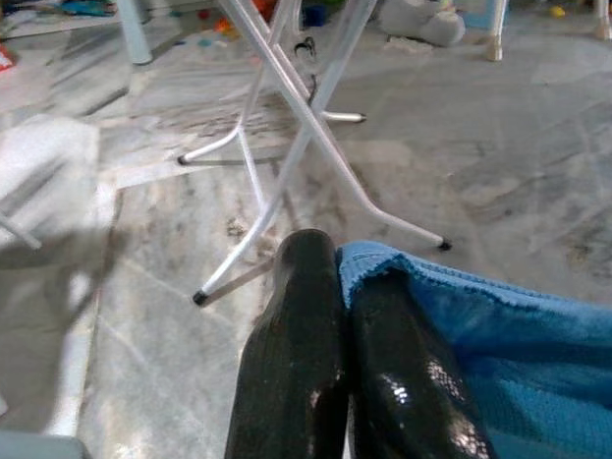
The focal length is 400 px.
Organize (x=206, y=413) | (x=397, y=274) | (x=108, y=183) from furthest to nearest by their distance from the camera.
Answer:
(x=108, y=183) > (x=206, y=413) > (x=397, y=274)

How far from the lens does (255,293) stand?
906 mm

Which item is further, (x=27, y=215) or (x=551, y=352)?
(x=27, y=215)

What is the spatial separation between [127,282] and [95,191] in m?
0.357

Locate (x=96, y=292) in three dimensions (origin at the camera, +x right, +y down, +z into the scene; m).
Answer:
(-0.483, 0.146, 0.920)

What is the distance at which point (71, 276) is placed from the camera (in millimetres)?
950

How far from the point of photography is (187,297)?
904 millimetres

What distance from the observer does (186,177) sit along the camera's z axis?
116.2 cm

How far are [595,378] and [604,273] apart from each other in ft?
3.364

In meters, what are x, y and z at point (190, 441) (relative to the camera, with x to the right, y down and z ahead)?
(-0.209, 0.383, 0.715)

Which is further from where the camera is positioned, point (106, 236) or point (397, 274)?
point (106, 236)

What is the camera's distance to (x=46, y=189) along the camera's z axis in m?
1.149

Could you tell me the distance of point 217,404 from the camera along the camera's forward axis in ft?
2.475

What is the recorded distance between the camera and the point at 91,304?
0.902 meters

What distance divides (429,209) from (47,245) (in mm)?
988

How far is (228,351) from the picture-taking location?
820 mm

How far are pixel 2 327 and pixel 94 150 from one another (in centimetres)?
60.0

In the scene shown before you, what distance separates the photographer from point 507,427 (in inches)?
3.66

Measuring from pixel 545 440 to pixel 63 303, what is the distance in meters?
1.024

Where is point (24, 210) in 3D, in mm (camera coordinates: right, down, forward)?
(-775, -51, 1096)

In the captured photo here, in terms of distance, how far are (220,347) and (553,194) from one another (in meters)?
0.949

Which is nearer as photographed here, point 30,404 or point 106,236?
point 30,404

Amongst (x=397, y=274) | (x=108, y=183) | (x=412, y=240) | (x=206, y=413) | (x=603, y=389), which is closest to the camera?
(x=397, y=274)
